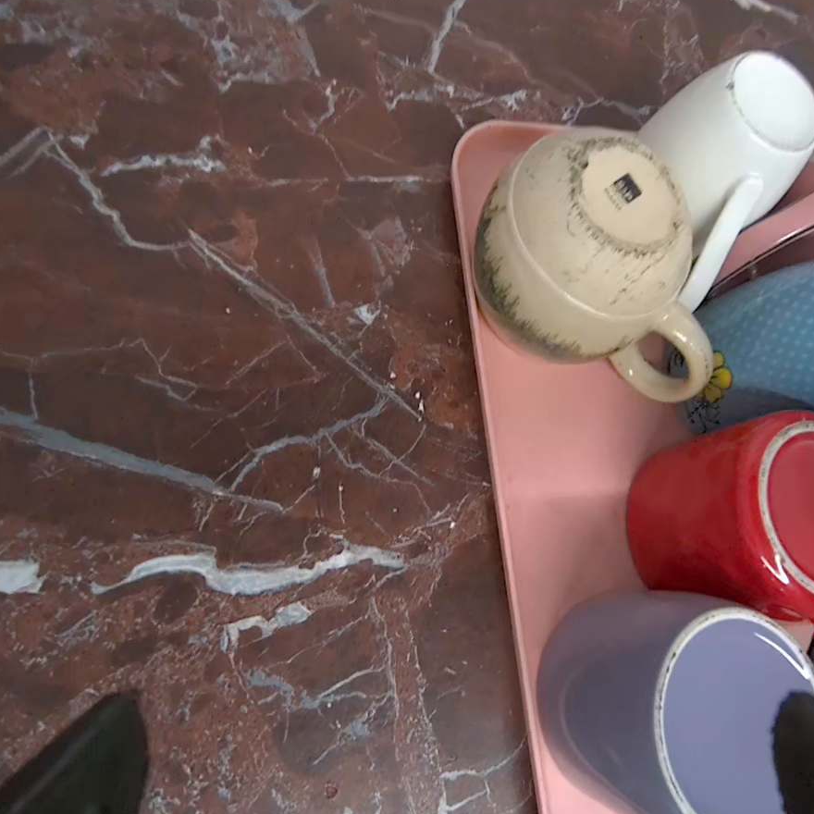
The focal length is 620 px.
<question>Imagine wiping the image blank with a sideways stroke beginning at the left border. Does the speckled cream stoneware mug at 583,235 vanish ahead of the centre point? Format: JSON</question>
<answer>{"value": "no"}</answer>
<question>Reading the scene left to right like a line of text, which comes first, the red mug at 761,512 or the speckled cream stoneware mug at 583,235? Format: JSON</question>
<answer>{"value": "the speckled cream stoneware mug"}</answer>
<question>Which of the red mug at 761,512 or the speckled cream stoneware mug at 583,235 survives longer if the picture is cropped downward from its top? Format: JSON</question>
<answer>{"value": "the red mug"}</answer>
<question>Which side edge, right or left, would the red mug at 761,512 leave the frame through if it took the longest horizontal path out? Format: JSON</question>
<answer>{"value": "left"}</answer>
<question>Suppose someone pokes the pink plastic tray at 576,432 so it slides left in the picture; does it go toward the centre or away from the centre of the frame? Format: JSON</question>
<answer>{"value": "toward the centre"}</answer>
